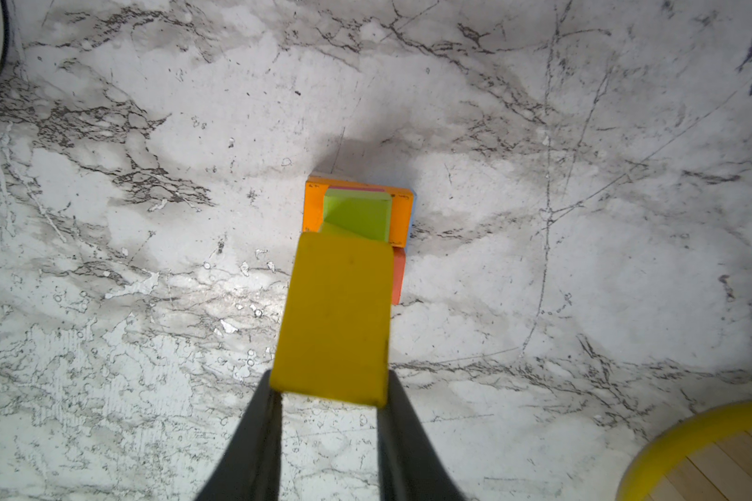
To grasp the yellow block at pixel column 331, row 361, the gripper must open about three centimetres.
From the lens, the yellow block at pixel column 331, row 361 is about nine centimetres away.
